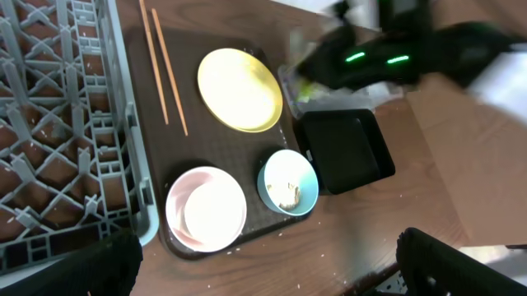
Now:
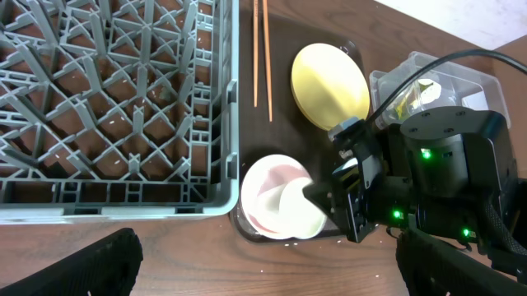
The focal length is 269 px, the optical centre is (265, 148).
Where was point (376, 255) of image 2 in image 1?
[318, 236]
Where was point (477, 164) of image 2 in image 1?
moved
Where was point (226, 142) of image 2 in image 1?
[137, 168]
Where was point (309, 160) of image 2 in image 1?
[234, 165]
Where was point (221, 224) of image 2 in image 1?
[155, 252]
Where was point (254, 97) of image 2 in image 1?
[164, 114]
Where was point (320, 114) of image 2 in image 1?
[236, 117]
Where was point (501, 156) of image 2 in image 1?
moved
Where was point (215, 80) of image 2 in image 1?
[113, 106]
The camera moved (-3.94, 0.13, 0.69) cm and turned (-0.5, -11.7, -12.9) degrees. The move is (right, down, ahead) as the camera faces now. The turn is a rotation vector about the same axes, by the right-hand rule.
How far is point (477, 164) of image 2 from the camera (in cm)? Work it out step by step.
Same point in image 1: it moved, so can't triangulate
Depth by eye ≈ 19.5 cm
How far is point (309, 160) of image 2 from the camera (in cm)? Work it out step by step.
Same point in image 1: (234, 165)
Lens distortion: small
With the camera's turn undone = (234, 165) rotated by (0.5, 11.7, 12.9) degrees = (286, 161)
Parallax in x = 286 - 309 = -23 px
Pixels from centre = 286 - 265 = 21 px
Depth = (focal length * move right - pixels from centre * move ahead) / parallax = (269 * (-3.94) - 21 * 0.69) / (-23) = (-1059.86 - 14.49) / (-23) = -1074.35 / (-23) = 46.7 cm
